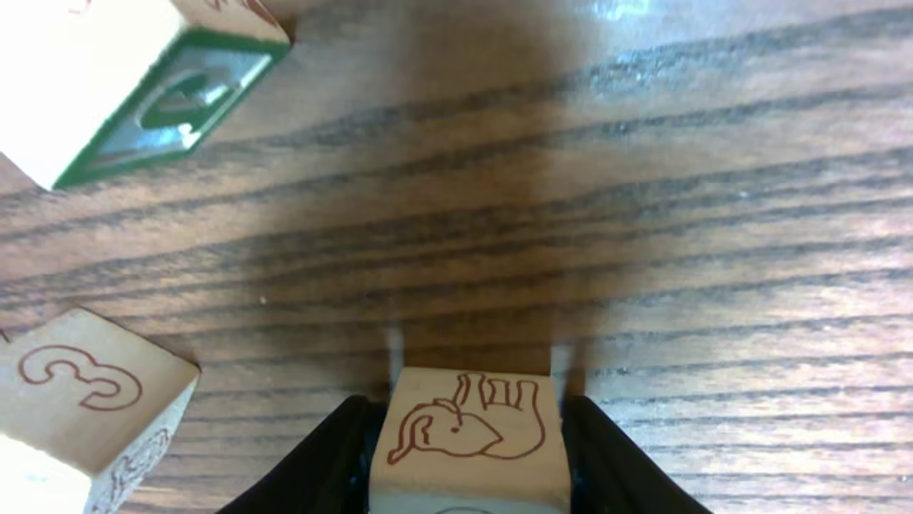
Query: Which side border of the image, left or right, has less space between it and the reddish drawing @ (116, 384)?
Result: left
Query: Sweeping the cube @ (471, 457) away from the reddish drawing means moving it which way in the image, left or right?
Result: right
